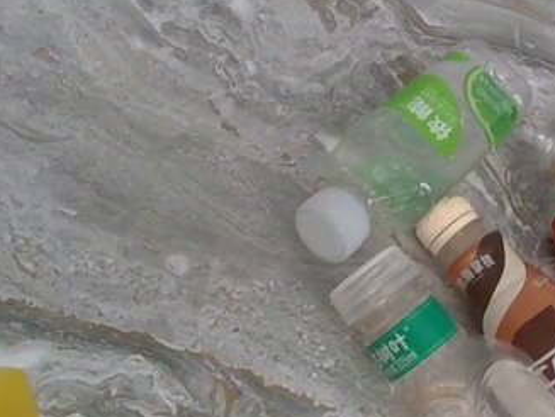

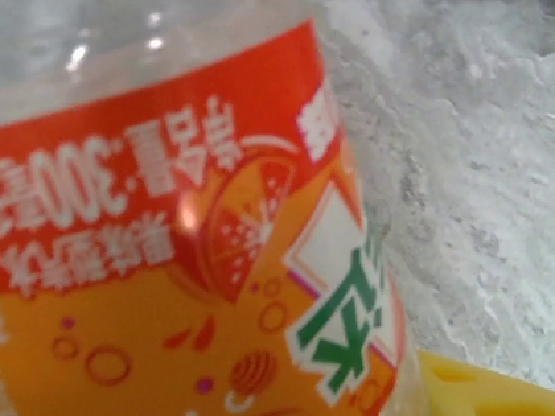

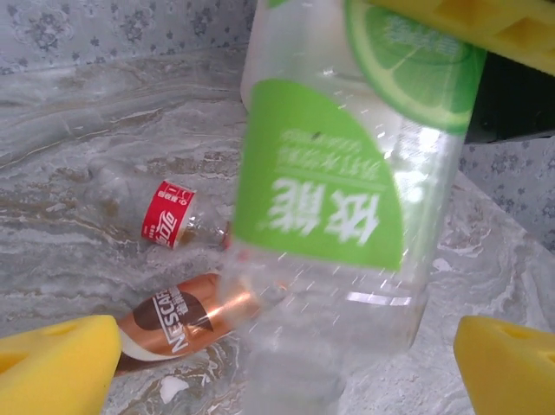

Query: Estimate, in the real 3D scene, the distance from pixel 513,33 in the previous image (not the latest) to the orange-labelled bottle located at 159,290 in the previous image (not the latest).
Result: about 9.2cm
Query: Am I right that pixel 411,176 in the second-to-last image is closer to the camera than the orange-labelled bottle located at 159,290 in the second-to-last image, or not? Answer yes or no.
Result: no
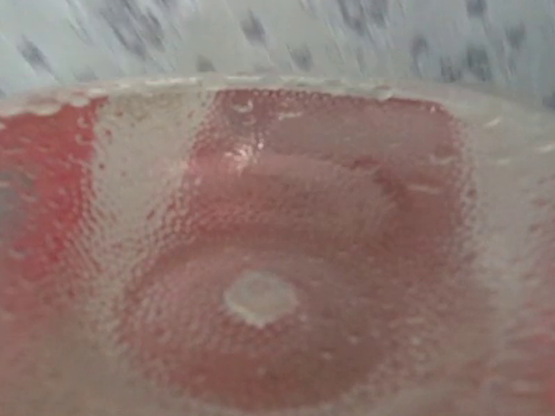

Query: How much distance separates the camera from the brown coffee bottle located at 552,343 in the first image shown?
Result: about 29.7cm
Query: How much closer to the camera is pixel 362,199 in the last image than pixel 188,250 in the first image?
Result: 15.8cm
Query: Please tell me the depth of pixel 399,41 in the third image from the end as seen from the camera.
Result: about 10.2cm
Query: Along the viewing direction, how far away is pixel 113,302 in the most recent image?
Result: about 13.4cm
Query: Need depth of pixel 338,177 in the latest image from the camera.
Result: about 16.2cm
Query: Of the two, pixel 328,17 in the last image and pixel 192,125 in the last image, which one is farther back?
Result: pixel 328,17 in the last image
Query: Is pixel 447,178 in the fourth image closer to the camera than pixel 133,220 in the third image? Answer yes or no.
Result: yes
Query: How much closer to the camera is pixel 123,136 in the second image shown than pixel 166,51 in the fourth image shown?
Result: 24.1cm
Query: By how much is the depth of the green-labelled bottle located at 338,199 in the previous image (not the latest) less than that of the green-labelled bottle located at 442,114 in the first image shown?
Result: 24.8cm
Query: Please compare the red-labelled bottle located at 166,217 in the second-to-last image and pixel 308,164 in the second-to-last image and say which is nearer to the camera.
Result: pixel 308,164 in the second-to-last image
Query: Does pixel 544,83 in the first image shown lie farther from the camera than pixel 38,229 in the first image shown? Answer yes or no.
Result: yes
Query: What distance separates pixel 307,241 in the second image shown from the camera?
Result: about 5.8cm
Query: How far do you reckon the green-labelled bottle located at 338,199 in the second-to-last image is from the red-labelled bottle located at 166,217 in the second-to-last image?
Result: about 25.0cm
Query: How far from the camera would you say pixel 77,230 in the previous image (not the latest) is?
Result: about 32.2cm
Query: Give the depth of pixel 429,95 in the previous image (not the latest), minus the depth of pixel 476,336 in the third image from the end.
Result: -3.7cm
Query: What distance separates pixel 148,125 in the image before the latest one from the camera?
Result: about 43.1cm
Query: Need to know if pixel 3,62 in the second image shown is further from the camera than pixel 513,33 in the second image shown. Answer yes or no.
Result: no
